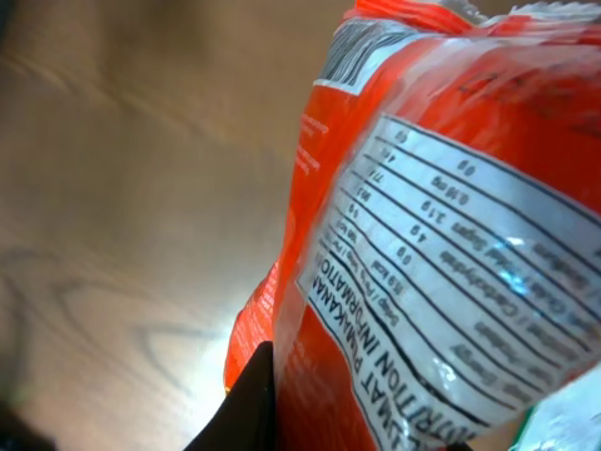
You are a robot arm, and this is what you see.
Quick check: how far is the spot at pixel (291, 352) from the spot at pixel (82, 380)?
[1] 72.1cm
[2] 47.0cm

2

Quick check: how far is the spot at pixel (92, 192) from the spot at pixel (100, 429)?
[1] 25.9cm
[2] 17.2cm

1

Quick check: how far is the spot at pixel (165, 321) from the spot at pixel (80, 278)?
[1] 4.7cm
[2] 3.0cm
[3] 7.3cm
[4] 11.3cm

4

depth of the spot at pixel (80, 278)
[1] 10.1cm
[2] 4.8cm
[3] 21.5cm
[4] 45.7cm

4

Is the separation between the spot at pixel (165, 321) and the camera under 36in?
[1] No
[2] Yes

2

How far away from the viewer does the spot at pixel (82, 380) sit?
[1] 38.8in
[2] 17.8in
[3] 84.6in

2

